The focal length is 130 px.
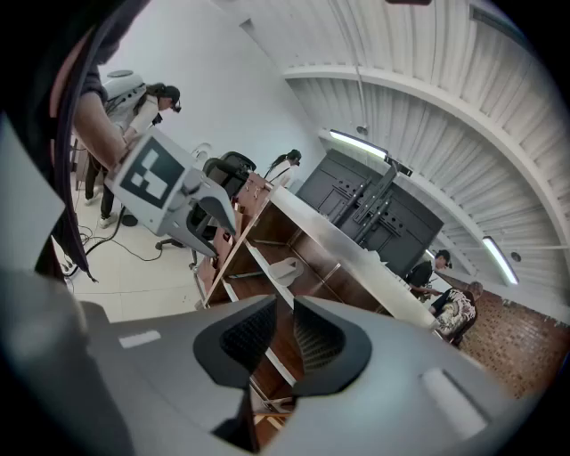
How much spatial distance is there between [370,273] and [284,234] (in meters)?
0.622

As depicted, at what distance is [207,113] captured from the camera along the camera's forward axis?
1.380m

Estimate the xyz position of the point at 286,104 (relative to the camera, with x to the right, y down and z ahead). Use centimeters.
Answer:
(0.7, -229.2, 197.8)

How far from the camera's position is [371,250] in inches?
36.93

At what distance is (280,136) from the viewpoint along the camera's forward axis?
233.1 centimetres

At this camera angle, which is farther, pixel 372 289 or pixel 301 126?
pixel 301 126

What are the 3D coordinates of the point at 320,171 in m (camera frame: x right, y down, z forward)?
(0.326, -0.543, 1.209)

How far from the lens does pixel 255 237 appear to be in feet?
2.299

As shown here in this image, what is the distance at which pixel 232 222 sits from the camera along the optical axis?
234 mm

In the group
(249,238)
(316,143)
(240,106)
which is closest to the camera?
(249,238)

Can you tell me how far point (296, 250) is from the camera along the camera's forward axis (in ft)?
3.184

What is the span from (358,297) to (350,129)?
2.949 meters

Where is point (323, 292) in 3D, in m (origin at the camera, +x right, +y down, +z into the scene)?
(0.213, 0.363, 0.703)

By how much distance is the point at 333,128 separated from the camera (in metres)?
2.514

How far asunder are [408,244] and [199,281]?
1.629 meters

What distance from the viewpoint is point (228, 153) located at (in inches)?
34.44

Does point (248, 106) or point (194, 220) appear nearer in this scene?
point (194, 220)

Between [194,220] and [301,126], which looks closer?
[194,220]

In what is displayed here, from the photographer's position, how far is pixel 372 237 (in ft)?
3.104

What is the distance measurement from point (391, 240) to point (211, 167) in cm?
139.4

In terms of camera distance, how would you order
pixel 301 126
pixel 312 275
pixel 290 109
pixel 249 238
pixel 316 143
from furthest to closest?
pixel 316 143
pixel 301 126
pixel 290 109
pixel 312 275
pixel 249 238

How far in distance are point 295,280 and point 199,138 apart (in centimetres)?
220.3

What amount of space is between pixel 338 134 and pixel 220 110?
1957mm
